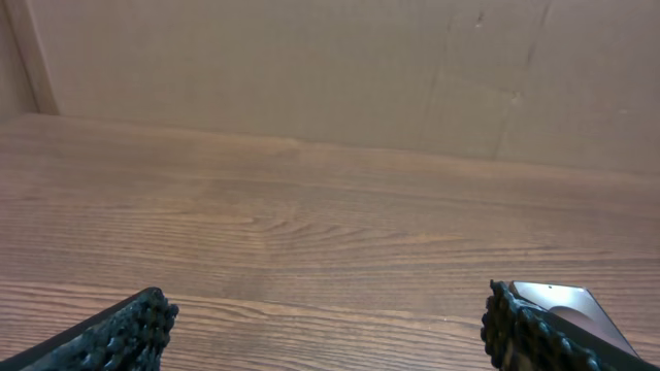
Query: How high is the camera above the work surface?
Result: About 24.8 centimetres
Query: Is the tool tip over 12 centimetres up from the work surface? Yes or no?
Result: Yes
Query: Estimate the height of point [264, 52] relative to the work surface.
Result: About 14.5 centimetres
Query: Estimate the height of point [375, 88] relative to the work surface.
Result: About 10.4 centimetres
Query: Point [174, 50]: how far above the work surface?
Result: About 13.5 centimetres
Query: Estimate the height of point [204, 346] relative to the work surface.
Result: About 0.0 centimetres
